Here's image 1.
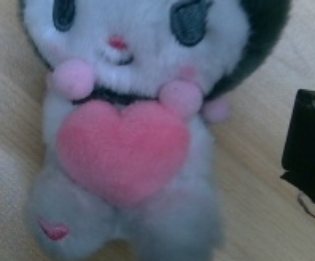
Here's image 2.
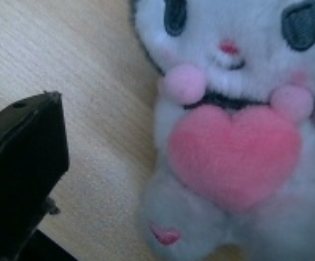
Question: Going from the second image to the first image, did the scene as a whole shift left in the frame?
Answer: Yes

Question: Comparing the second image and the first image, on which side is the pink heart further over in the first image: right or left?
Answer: Left

